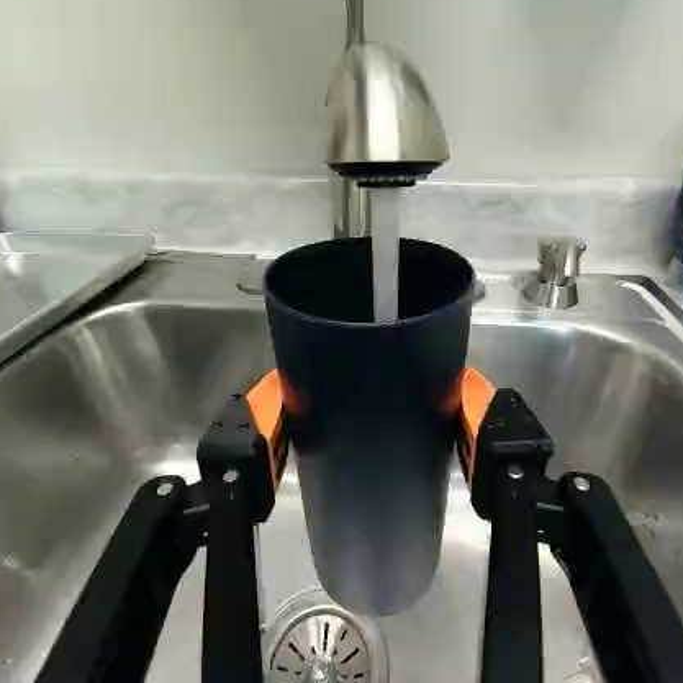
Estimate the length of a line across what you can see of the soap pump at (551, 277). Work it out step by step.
Real size ≈ 6.7 cm
Edges: (547, 306), (558, 237)
Size in the image = √((558 − 547)² + (306 − 237)²) = 70 px
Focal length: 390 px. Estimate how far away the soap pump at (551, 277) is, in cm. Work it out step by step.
Distance from the camera = focal length × real size / size in the image = 390 × 6.7 / 70 = 37.3 cm
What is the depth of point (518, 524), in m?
0.108
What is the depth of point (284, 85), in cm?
42.4
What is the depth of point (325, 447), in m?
0.138
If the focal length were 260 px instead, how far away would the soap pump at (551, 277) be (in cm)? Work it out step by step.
Distance from the camera = focal length × real size / size in the image = 260 × 6.7 / 70 = 24.9 cm
